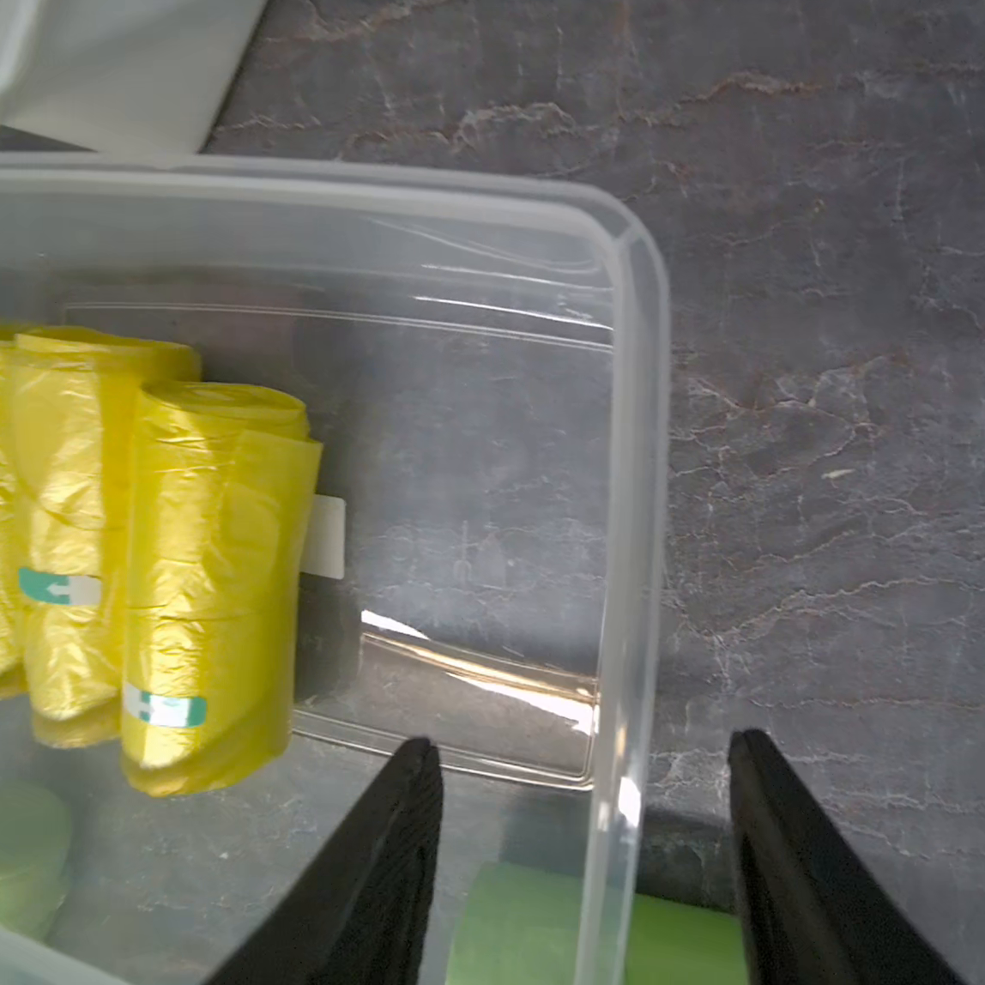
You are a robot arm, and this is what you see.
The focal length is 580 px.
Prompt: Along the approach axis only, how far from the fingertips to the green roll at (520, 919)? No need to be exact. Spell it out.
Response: Four centimetres

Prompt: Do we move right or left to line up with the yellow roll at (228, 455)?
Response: Left

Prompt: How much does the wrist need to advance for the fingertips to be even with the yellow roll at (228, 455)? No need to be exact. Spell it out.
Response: Ten centimetres

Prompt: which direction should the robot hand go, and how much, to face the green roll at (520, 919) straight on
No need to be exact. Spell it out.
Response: Left by two centimetres / down by thirteen centimetres

